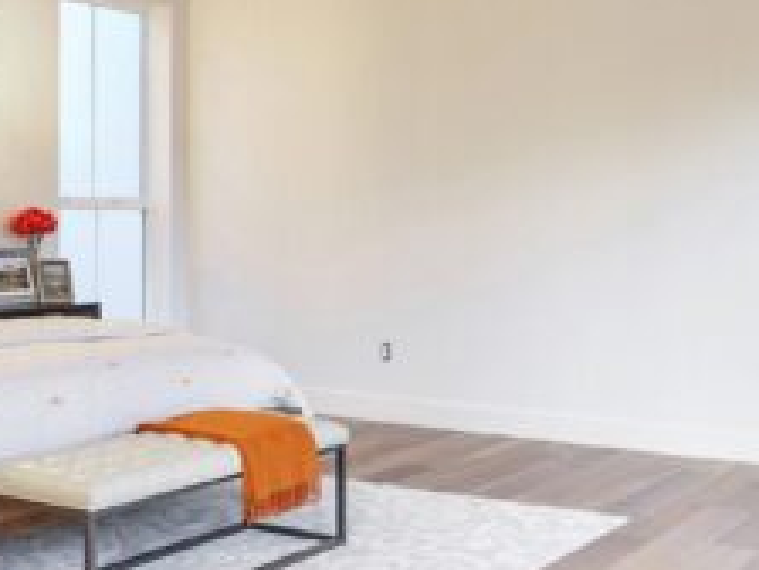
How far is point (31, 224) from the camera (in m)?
6.160
